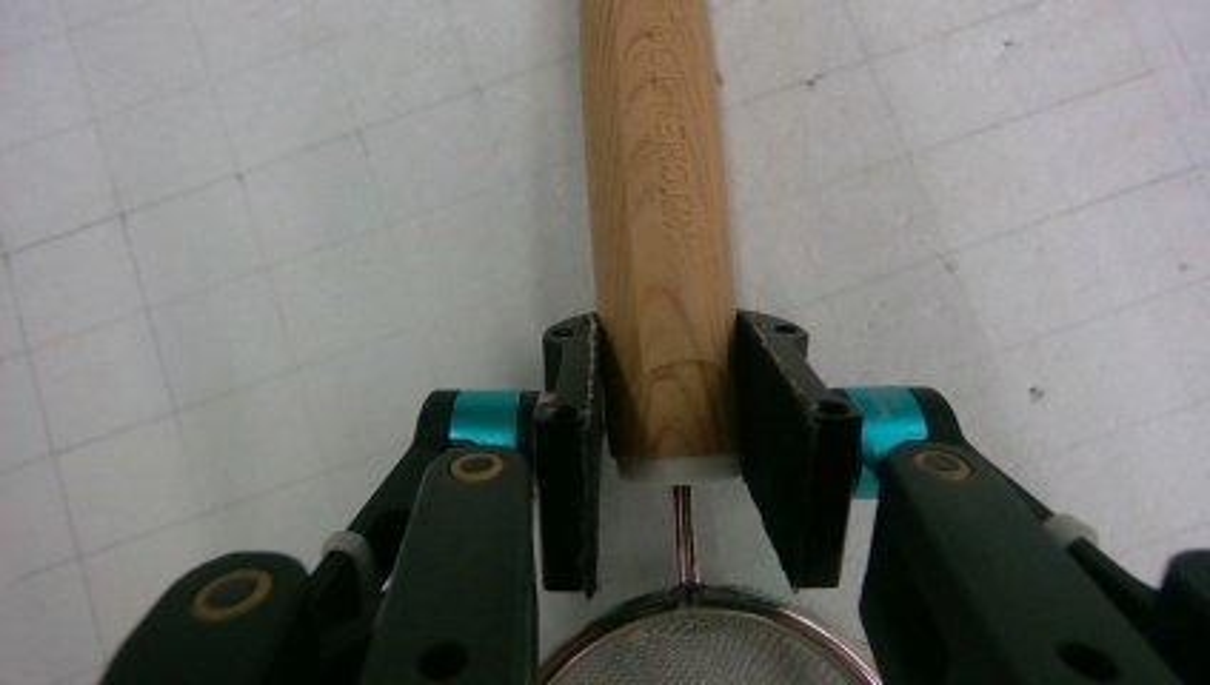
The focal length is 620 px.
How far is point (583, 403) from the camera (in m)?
0.069
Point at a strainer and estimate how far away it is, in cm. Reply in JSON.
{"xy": [763, 649], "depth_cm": 8.9}
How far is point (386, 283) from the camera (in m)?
0.113
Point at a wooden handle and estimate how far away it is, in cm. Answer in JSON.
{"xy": [657, 195], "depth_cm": 8.7}
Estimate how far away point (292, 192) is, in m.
0.115
